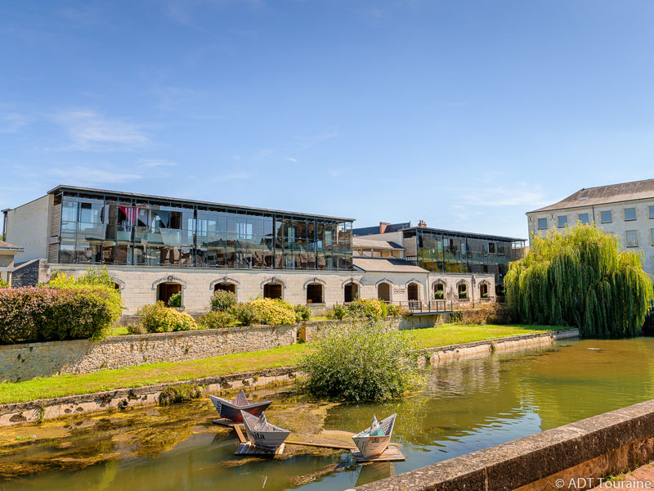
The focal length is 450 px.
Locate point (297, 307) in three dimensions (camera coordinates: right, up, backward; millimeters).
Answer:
(-1554, -3213, -23359)

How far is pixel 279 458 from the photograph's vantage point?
9055 millimetres

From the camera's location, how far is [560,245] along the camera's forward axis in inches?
1223

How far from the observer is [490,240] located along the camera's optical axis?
4756cm

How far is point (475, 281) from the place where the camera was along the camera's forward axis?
146ft

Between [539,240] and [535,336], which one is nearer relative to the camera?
[535,336]

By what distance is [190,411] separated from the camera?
12.4 meters

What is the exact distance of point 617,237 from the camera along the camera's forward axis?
1217 inches

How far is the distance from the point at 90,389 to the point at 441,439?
9.43 m

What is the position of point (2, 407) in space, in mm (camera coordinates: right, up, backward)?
(-7910, -3950, -10922)

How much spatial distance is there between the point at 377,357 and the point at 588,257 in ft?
74.2

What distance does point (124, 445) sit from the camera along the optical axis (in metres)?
9.80

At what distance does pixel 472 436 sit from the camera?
33.9 feet

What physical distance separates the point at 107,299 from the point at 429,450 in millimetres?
11185

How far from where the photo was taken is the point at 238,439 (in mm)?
10180

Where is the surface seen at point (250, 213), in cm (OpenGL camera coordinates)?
(-522, 220, -3062)

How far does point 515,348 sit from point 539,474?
22474 mm

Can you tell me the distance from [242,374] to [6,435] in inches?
262

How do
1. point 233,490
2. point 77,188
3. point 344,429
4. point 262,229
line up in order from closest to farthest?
point 233,490 < point 344,429 < point 77,188 < point 262,229

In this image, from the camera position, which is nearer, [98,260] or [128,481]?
[128,481]

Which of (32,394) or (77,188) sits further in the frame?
(77,188)

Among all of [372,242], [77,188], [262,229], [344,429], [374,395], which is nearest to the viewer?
[344,429]

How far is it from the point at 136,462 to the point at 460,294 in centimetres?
3778
